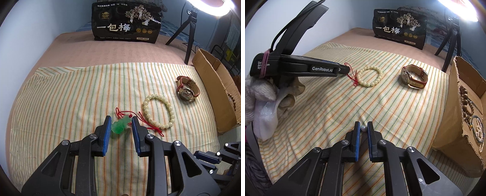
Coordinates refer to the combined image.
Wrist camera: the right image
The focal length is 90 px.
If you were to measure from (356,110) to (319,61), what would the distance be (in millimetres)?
85

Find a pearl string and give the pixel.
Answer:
(479, 129)

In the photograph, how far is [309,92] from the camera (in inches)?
6.93

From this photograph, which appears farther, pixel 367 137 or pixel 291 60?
pixel 367 137

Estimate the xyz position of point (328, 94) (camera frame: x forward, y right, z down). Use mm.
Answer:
(165, -65, -11)

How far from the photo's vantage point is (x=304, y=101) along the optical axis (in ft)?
0.536

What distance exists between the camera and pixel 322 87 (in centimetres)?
17.8

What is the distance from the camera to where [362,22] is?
49.3cm

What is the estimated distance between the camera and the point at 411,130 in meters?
0.110

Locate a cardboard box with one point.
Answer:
[458, 128]

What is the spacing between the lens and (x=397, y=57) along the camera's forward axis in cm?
22.1

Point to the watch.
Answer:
[413,76]

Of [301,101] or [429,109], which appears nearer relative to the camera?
[429,109]

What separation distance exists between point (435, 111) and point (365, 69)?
0.163 metres

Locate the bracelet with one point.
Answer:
(369,76)

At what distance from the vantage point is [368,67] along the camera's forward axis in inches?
7.90

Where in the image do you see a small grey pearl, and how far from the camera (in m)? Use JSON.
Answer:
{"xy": [363, 128], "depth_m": 0.118}

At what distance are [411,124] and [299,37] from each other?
0.583 ft

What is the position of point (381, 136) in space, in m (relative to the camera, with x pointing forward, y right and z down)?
(0.094, 0.019, 0.039)

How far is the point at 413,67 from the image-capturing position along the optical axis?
0.170 meters

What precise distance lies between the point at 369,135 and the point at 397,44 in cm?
34.6

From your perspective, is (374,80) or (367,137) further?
(374,80)
